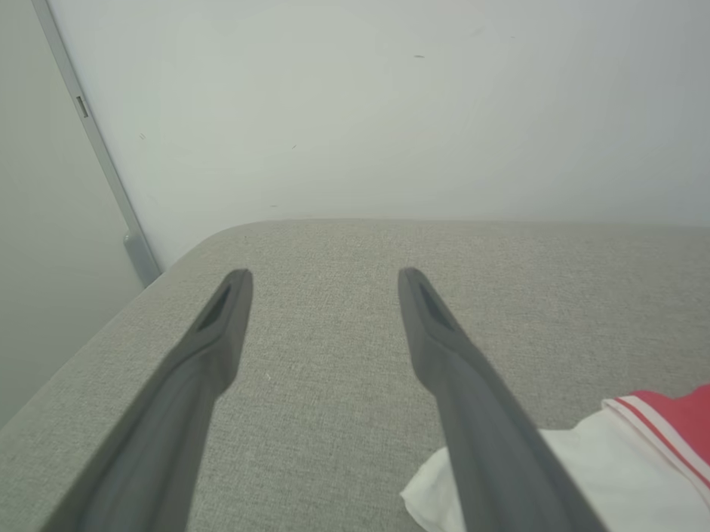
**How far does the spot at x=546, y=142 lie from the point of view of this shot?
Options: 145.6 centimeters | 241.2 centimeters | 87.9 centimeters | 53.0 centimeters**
53.0 centimeters

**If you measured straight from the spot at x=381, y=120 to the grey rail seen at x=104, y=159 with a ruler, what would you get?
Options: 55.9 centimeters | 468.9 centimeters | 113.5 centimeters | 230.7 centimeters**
55.9 centimeters

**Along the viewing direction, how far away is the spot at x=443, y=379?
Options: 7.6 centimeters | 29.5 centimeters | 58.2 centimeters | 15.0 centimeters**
7.6 centimeters

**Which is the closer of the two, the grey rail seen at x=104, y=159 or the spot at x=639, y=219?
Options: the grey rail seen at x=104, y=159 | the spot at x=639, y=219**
the spot at x=639, y=219

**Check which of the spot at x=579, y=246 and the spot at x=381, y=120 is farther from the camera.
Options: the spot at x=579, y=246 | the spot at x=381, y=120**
the spot at x=381, y=120

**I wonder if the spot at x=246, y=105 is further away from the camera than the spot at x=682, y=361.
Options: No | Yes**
Yes

